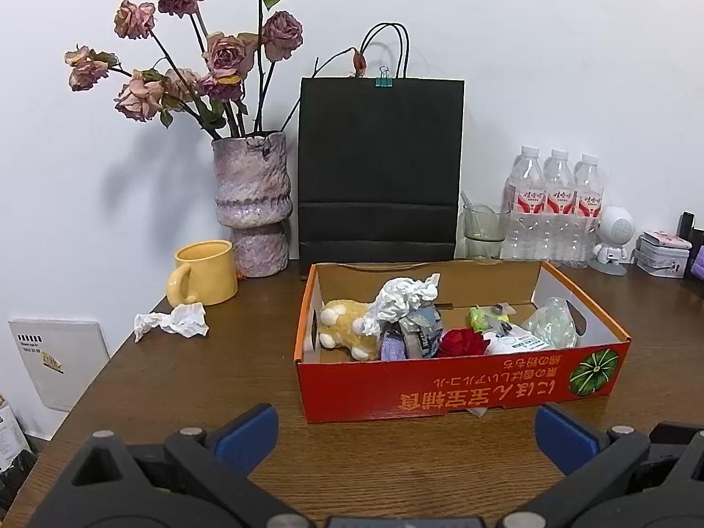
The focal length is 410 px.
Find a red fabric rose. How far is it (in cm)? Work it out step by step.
Location: (462, 343)
Edge pixels: (439, 343), (485, 341)
Size in pixels = √((485 - 439)² + (343 - 341)²) = 46 px
Physical size ≈ 4.7 cm
Depth = focal length × physical size / size in pixels = 410 × 4.7 / 46 = 41.9 cm
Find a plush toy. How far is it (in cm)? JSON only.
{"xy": [347, 327], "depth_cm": 43.9}
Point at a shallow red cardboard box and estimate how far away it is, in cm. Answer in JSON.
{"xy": [464, 386], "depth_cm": 36.0}
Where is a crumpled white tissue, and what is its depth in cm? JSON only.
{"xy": [173, 321], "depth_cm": 48.9}
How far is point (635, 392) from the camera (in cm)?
40.7
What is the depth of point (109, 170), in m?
0.65
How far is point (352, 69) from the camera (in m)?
0.60
